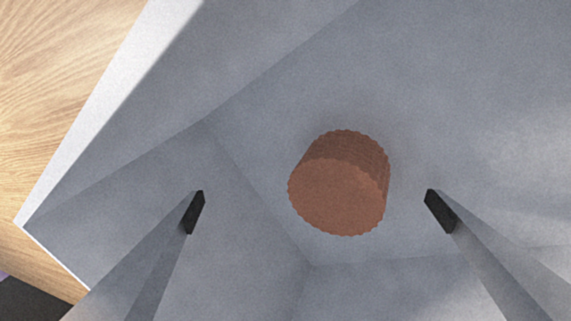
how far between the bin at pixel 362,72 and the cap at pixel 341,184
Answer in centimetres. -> About 4.2 cm.
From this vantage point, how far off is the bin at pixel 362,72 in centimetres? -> About 9.4 cm.
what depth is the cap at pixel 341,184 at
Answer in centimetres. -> About 9.4 cm.
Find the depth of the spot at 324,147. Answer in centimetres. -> About 9.9 cm.
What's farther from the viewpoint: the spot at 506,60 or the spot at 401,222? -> The spot at 401,222.
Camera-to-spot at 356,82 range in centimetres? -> About 9.7 cm.
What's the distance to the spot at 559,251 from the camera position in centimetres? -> About 9.6 cm.
